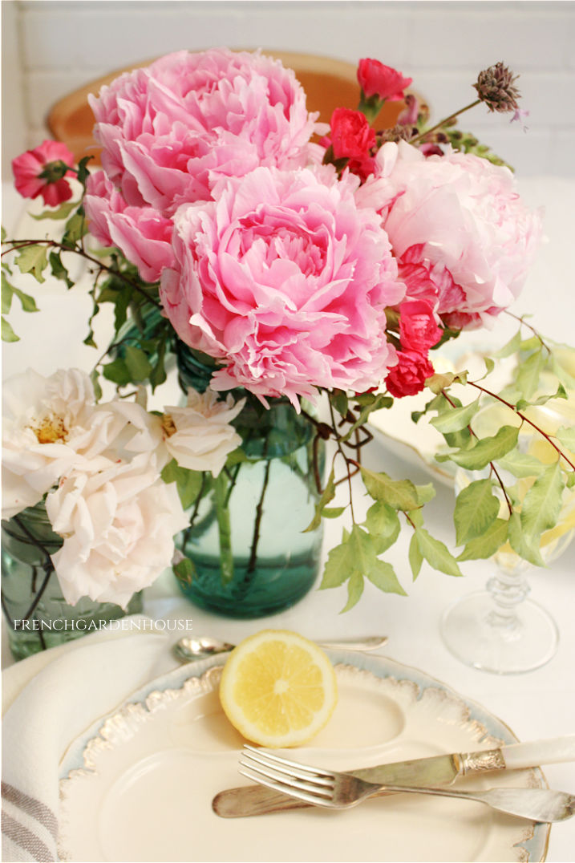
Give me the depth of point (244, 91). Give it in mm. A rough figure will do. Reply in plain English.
About 604 mm.
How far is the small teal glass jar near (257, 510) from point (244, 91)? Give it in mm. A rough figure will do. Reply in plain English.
It's about 253 mm.
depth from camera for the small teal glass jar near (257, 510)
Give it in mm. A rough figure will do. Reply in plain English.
About 753 mm.
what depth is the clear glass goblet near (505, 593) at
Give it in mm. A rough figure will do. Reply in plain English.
About 790 mm.
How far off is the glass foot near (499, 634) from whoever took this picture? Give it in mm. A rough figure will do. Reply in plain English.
I'd say 797 mm.
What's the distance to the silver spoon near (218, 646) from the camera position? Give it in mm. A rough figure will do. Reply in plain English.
Depth: 767 mm.
